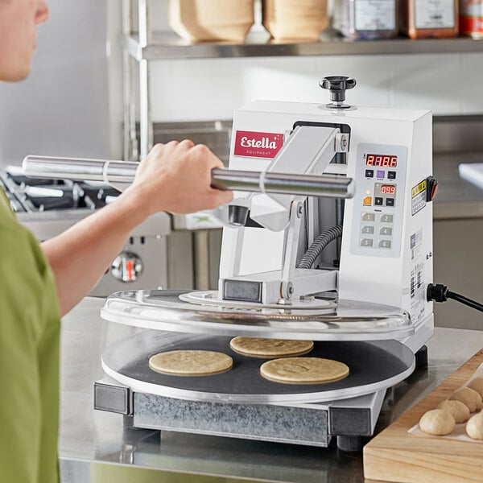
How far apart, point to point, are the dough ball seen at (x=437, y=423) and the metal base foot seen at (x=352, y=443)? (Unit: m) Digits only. 0.13
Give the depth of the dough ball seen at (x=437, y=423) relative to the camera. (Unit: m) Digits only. 2.21
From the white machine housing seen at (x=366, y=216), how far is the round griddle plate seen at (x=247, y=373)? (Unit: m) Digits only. 0.34
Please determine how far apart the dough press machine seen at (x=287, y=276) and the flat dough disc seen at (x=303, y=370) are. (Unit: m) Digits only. 0.14
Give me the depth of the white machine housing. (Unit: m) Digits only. 2.49
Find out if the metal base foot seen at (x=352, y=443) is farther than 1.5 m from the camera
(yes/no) Yes.
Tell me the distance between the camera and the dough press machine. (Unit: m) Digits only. 2.36
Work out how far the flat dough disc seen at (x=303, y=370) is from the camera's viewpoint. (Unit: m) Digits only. 2.32
